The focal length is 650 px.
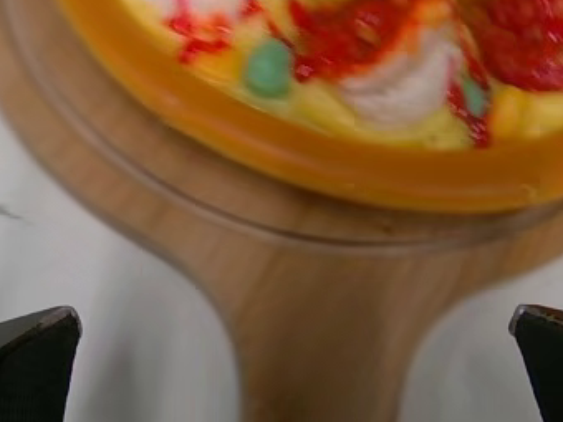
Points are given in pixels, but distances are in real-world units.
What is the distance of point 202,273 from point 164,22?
52mm

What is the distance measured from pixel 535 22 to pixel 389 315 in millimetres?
70

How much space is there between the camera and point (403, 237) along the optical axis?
0.146m

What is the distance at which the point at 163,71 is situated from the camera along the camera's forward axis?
5.13 inches

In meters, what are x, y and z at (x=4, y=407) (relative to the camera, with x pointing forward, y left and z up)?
(0.069, 0.031, -0.022)

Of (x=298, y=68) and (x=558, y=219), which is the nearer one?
(x=298, y=68)

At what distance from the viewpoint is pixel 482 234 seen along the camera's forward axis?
152mm

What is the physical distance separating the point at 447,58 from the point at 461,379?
0.069m

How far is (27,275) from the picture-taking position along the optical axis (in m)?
0.138

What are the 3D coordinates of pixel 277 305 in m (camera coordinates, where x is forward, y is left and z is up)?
(0.136, 0.001, -0.020)

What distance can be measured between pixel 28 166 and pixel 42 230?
1.6 centimetres

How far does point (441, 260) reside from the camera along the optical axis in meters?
0.148

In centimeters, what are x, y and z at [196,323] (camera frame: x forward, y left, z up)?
(13.9, 1.9, -2.5)

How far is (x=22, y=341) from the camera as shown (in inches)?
3.04

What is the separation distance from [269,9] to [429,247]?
0.062 m

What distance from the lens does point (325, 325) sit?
0.449 ft

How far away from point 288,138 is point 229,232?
2.6cm

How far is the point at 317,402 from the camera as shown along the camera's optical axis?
130 mm

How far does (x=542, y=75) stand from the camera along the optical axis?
139mm
